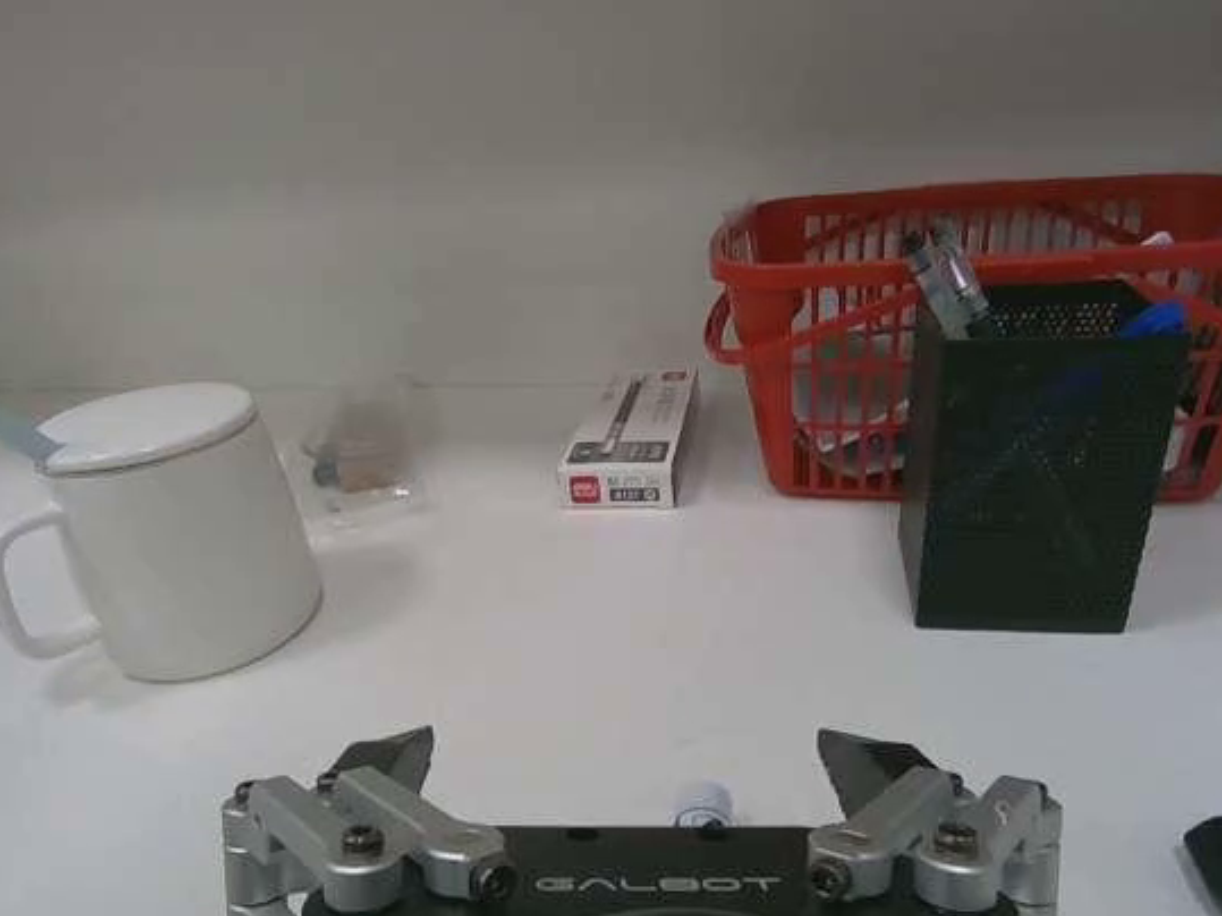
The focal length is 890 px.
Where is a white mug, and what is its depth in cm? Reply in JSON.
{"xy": [173, 515], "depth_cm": 32.1}
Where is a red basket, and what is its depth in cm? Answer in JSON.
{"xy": [817, 300], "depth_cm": 36.5}
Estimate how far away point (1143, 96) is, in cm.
44.7
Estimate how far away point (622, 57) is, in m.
0.503
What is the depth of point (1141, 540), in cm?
29.5
